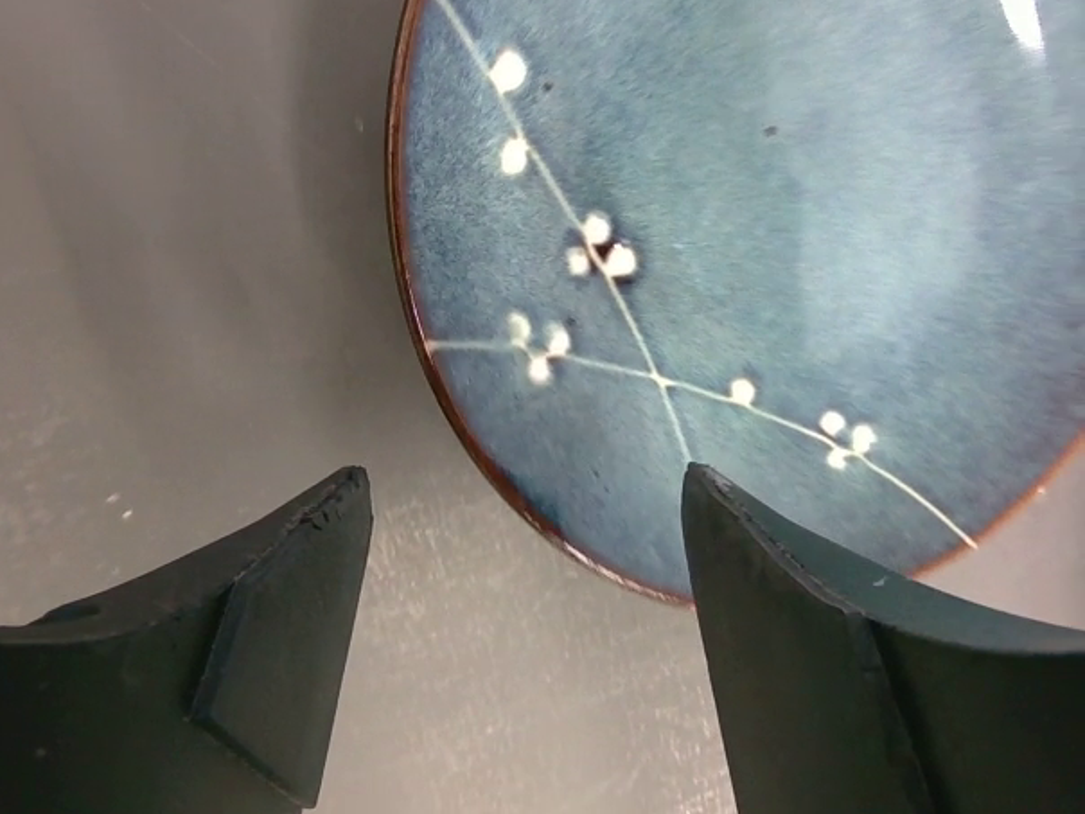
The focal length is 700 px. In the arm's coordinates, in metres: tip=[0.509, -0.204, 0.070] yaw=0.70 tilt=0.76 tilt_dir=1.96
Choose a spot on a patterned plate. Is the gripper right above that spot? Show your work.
Patterned plate: at (735, 216)
Where the gripper would land: (516, 476)
Error right in the image ≈ 0.060 m
Error up in the image ≈ 0.058 m
Image right, in the arm's axes = (cos(yaw), sin(yaw)) = (cos(0.70), sin(0.70)) = (0.765, 0.644)
Image up, in the arm's axes = (-sin(yaw), cos(yaw)) = (-0.644, 0.765)
Move = error right × image right + error up × image up = 0.060 × (0.765, 0.644) + 0.058 × (-0.644, 0.765) = (0.009, 0.083) m
Goal = tip + move = (0.509, -0.204) + (0.009, 0.083) = (0.518, -0.121) m
Distance to move = √(0.009² + 0.083²) = 0.083 m
Lined up (within 0.02 m)? 0.083 ≥ 0.02, so no
